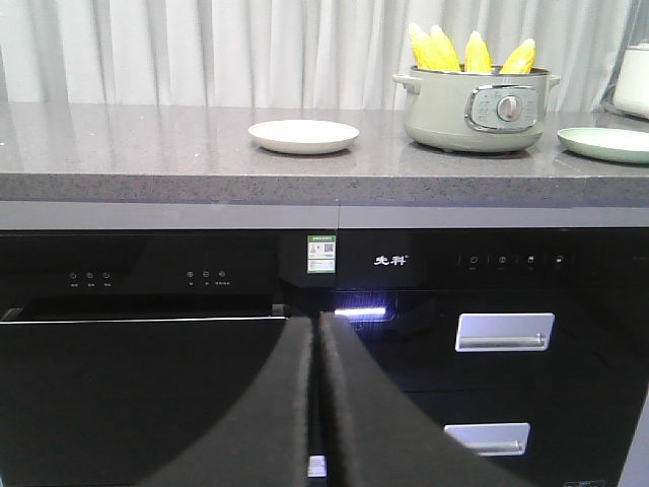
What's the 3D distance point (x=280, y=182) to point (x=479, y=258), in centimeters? 34.2
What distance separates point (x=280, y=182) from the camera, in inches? 28.8
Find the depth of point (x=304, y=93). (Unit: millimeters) 1324
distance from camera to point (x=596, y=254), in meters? 0.820
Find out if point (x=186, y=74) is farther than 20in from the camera yes
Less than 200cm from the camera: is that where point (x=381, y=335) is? yes
